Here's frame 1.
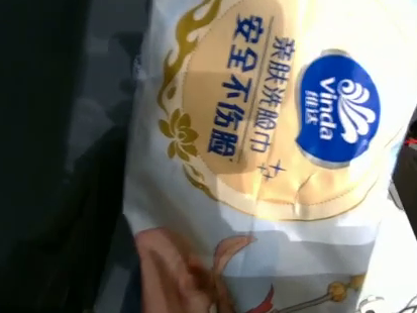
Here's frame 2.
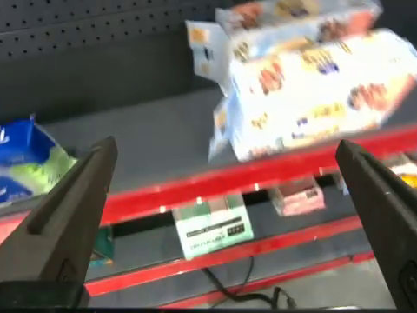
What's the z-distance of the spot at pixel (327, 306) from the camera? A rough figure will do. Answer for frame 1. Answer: 9 cm
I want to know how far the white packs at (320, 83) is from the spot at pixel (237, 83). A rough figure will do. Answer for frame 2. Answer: 9 cm
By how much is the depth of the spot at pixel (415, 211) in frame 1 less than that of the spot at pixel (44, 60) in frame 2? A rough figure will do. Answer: 38 cm
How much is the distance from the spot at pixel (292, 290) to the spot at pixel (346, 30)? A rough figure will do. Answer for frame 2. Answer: 95 cm
